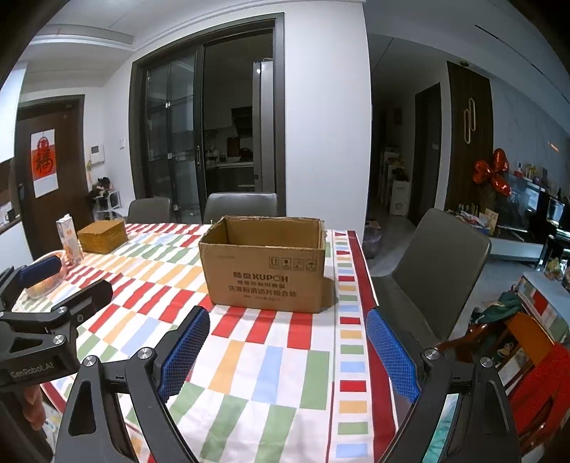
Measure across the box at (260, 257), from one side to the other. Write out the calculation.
True span ≈ 20.4 cm
Edge pixels: (258, 308), (263, 217)
Span in pixels = √((263 - 258)² + (308 - 217)²) = 91 px
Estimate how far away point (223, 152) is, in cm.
381.5
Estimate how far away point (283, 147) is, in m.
1.443
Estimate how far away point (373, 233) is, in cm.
208.0
